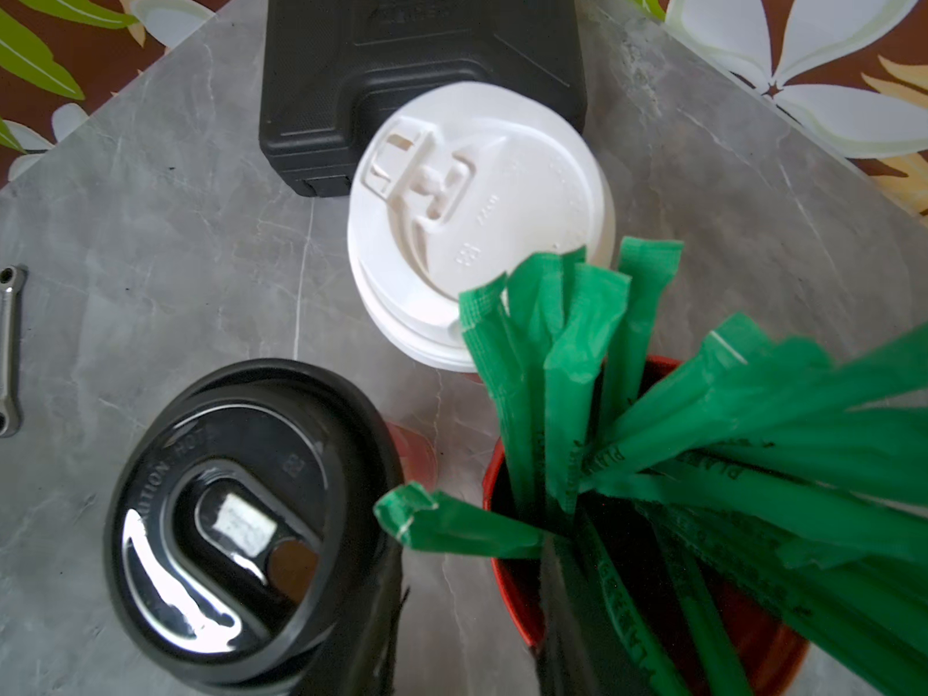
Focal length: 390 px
Quick check: is the red straw pot seen at (507,579) more than 0.013 meters off the gripper's aim line? True or false?
=> True
Using the red straw pot seen at (507,579) as the anchor, say whether the black-lidded cup seen at (243,512) is right or left of it in the image.
=> left
which direction does the black-lidded cup seen at (243,512) need to be dragged to reach the white-lidded cup seen at (479,229), right or left?
=> right
As the frame is displayed, does the white-lidded cup seen at (479,229) sit down or up from the red straw pot seen at (507,579)?
=> up
To reach the black-lidded cup seen at (243,512), which vertical direction in the picture must the white-lidded cup seen at (479,229) travel?
=> down
